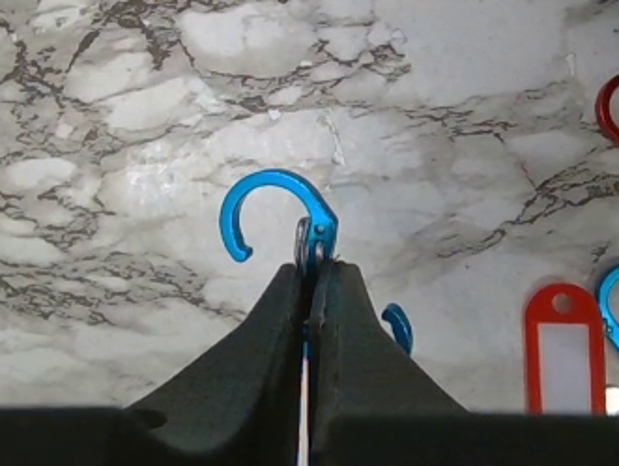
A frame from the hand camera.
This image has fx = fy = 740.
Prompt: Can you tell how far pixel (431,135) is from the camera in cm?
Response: 21.6

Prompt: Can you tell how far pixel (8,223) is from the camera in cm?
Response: 22.6

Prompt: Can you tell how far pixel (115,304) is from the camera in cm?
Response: 22.5

